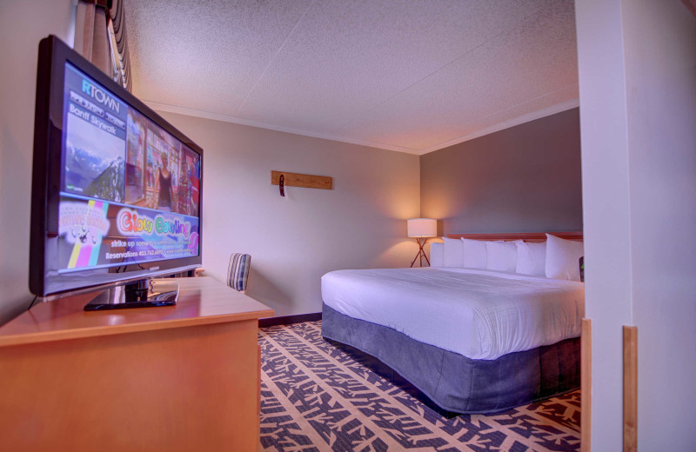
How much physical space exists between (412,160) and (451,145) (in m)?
0.76

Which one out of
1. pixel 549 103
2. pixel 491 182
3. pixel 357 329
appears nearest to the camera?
pixel 357 329

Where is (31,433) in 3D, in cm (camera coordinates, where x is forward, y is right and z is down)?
(70, -66, 43)

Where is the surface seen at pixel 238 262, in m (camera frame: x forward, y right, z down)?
(3.55, -1.15, 0.38)

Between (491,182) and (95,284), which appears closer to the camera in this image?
(95,284)

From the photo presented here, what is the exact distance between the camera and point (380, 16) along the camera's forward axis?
7.54 ft

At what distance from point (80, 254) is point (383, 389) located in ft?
7.21

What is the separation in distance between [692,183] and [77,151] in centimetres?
256

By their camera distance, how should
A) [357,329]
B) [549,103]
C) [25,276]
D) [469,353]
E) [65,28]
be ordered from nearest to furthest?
[25,276], [65,28], [469,353], [357,329], [549,103]

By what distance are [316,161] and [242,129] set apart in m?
1.07

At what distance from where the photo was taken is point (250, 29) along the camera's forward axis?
2463 millimetres

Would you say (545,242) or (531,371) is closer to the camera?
(531,371)

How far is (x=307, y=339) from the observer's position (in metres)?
3.77

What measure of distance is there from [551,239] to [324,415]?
2671 millimetres

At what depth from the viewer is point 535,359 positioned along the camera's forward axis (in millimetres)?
2213

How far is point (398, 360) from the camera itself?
252cm

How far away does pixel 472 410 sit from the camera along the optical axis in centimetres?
202

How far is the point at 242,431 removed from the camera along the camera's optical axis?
0.96 metres

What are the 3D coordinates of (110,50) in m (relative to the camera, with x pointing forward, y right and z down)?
(2.03, -1.42, -1.05)

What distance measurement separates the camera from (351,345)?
10.3 ft

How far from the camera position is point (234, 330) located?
97 centimetres

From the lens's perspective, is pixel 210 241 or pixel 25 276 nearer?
pixel 25 276

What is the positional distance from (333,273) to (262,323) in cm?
131
